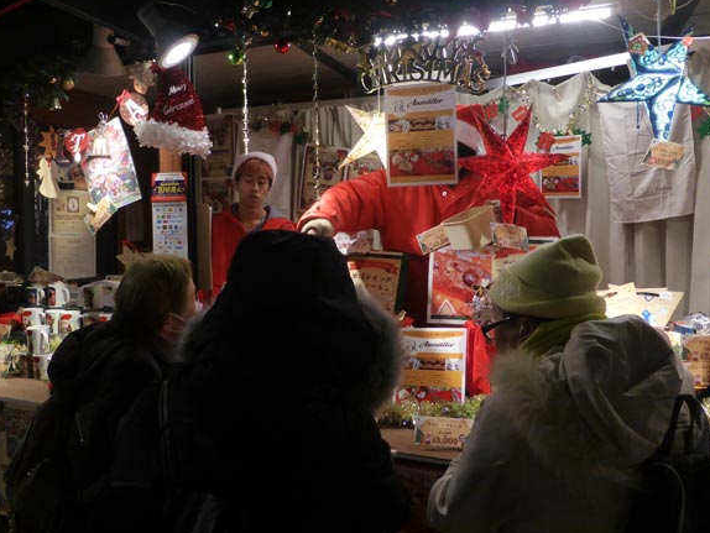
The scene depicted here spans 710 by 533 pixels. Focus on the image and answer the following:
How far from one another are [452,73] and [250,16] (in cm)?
86

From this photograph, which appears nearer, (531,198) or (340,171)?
(531,198)

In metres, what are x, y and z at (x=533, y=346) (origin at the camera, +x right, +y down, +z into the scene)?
(0.43, 0.19, 1.54)

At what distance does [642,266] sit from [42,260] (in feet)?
12.6

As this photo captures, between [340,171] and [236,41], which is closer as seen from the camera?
[236,41]

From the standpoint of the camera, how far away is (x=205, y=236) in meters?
3.02

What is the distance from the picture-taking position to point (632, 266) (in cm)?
400

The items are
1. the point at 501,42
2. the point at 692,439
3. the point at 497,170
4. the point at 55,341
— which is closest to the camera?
the point at 692,439

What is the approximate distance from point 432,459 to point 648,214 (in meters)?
2.48

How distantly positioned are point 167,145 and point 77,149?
0.92 meters

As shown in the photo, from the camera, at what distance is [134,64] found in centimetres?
329

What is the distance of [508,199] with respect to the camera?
263cm

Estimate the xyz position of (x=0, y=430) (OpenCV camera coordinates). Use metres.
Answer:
(-1.71, 0.79, 3.07)

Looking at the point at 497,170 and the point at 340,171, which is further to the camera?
the point at 340,171

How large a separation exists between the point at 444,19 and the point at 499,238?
0.87 meters

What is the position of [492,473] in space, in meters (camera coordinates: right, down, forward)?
(0.29, 0.44, 1.36)

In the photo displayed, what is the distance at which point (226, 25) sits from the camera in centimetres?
269

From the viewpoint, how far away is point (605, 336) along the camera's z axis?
1.31m

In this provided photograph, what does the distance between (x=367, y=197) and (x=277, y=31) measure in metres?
0.83

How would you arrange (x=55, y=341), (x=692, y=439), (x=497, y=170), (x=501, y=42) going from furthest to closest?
1. (x=501, y=42)
2. (x=55, y=341)
3. (x=497, y=170)
4. (x=692, y=439)

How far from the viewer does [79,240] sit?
412cm

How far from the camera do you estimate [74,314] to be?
10.9ft

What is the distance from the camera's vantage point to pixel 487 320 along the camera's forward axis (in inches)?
94.6
